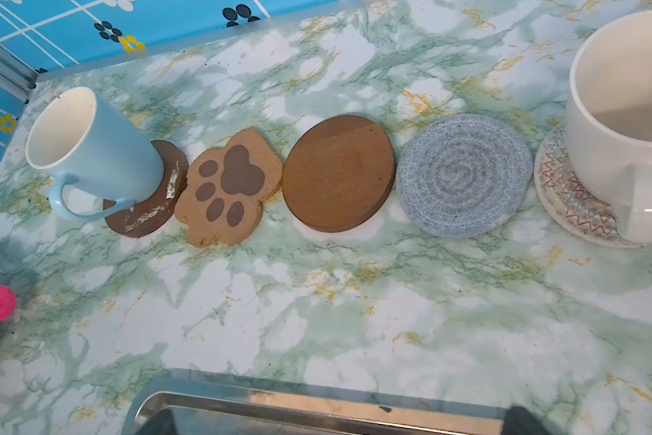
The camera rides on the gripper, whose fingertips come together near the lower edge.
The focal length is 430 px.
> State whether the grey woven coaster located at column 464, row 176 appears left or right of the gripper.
Right
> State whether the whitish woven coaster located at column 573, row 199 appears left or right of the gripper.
Right
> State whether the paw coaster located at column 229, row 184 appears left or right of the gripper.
Left
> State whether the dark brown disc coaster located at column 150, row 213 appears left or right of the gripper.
Left
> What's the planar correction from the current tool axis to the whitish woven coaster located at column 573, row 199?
Right by 17.7 centimetres; down by 5.9 centimetres
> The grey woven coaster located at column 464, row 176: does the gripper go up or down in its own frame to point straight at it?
Down
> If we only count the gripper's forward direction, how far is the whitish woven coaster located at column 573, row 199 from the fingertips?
Approx. 21.6 centimetres
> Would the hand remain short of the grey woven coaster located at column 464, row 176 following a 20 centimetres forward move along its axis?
Yes
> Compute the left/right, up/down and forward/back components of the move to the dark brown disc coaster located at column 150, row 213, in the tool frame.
Left by 19.6 centimetres; down by 14.2 centimetres; forward by 34.0 centimetres
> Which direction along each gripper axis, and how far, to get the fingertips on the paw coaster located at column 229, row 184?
Left by 10.5 centimetres; down by 10.7 centimetres; forward by 33.6 centimetres
